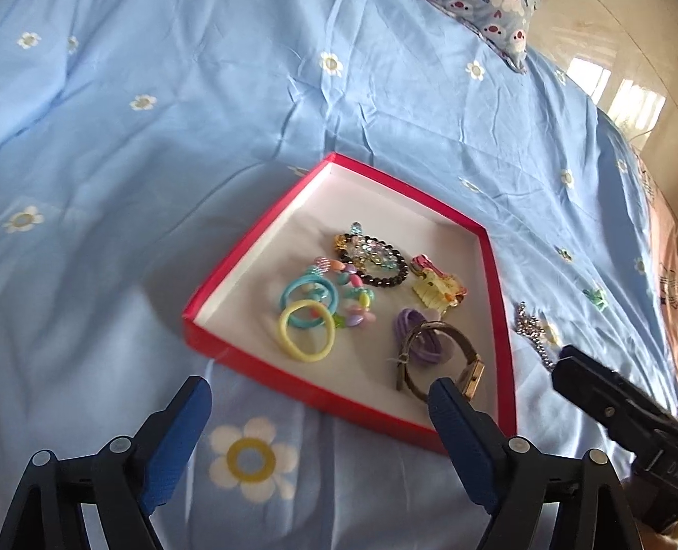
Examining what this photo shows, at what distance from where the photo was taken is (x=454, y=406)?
8.8 cm

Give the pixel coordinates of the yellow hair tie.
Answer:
[308,338]

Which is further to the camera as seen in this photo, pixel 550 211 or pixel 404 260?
pixel 550 211

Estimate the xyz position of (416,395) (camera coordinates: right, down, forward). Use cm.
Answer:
(5.1, 7.6, 18.5)

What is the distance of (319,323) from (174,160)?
0.879 ft

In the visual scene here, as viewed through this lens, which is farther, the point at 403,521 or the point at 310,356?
the point at 310,356

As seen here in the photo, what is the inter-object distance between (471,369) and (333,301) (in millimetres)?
105

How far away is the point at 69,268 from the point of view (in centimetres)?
18.2

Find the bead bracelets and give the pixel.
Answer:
[375,263]

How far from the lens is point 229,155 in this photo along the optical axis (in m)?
0.355

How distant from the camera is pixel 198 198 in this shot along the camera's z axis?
0.851 feet

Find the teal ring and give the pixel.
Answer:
[309,293]

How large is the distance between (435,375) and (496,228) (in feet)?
0.940

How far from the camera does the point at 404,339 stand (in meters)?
0.202

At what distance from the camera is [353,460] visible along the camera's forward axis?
14.6cm

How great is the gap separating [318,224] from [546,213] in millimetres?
549

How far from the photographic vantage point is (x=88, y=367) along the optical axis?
137mm

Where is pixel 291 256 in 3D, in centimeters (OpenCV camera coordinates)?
(-3.7, -1.5, 24.2)

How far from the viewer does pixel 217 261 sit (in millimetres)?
209

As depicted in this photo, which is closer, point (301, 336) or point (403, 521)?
point (403, 521)

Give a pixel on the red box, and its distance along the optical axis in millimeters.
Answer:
(213,314), 181 millimeters
